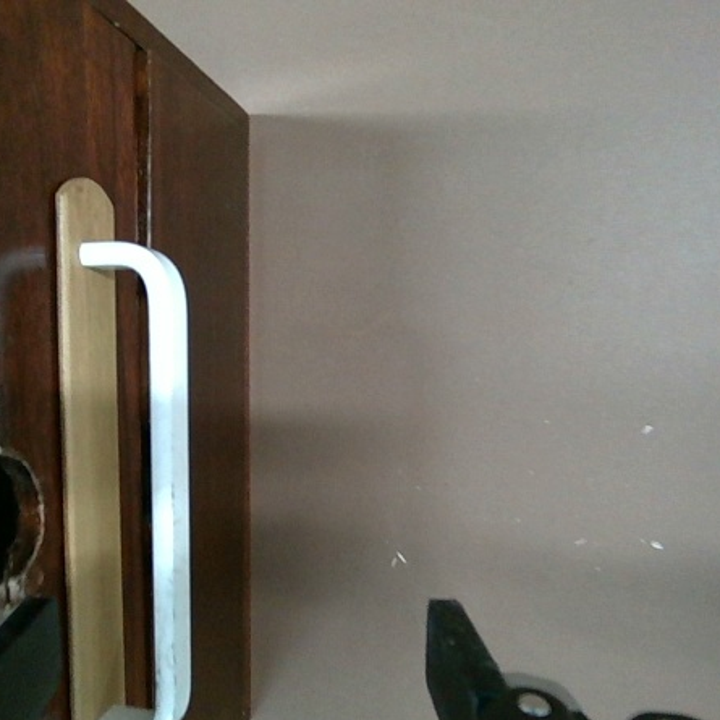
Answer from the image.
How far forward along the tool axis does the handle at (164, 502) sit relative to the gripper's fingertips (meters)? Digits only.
0.032
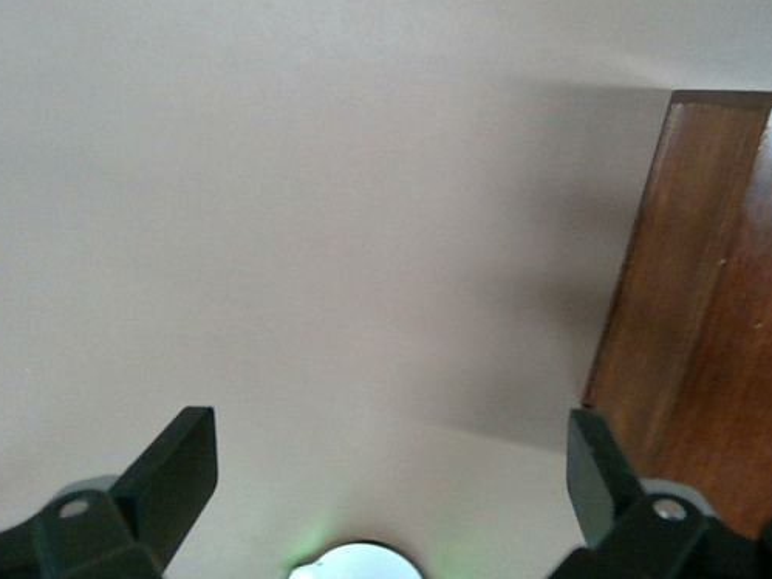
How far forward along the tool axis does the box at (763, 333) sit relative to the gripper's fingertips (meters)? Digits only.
0.238
